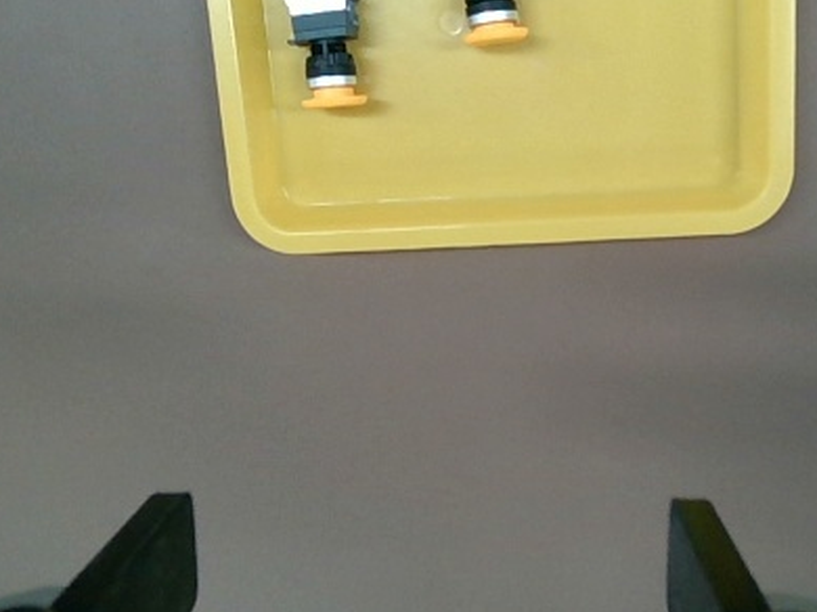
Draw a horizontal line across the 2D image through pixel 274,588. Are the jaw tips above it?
Yes

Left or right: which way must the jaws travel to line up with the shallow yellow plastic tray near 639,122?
Right

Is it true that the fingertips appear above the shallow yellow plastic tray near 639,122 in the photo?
No

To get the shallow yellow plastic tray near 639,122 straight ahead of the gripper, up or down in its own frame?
Up

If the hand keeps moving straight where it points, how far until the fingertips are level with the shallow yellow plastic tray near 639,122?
Approximately 34.5 cm

